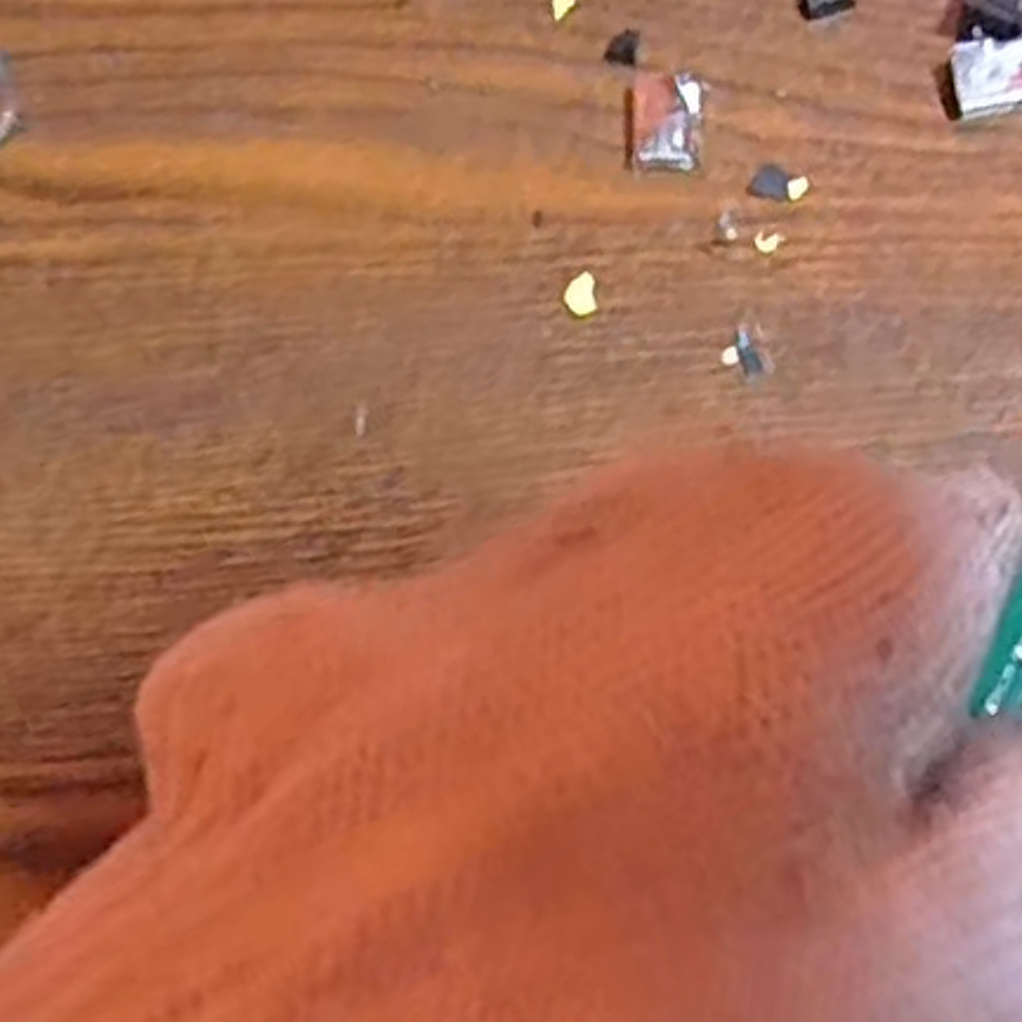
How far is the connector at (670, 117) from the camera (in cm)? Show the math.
Opposite edges: (665, 74), (665, 171)
True size ≈ 2.1 cm
Size in pixels = 171 − 74 = 97 px
Focal length ≈ 1350 px
Depth = focal length × true size ÷ size in pixels = 1350 × 2.1 ÷ 97 = 29.2 cm
